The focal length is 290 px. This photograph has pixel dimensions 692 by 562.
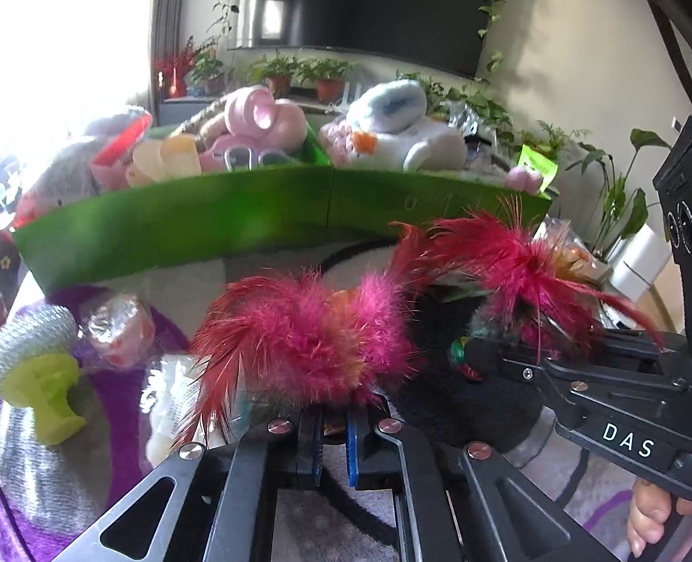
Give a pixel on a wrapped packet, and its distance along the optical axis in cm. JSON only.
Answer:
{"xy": [118, 326], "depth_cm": 12.3}

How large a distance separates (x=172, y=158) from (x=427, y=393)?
0.775ft

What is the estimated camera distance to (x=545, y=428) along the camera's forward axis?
0.144 metres

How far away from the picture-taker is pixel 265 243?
220 millimetres

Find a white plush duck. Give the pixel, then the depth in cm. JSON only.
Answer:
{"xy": [398, 135], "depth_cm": 25.1}

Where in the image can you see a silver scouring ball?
[33,350]

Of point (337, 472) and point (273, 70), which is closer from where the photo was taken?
point (337, 472)

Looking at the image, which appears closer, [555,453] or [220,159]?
[555,453]

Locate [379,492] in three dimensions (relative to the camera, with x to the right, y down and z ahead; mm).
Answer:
(17, 102, 112)

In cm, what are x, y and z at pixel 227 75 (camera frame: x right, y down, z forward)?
(-79.5, -144.4, 150.9)

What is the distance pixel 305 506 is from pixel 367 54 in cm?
175.3

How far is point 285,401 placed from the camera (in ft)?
0.284

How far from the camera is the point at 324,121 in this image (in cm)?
33.7

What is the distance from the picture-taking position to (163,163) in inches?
6.41

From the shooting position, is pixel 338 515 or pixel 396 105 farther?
pixel 396 105

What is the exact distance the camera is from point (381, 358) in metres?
0.091

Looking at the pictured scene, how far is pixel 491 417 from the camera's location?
14.9cm

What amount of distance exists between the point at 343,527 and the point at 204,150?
31.2cm

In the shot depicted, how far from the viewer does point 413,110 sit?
254 mm

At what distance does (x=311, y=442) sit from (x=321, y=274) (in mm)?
152
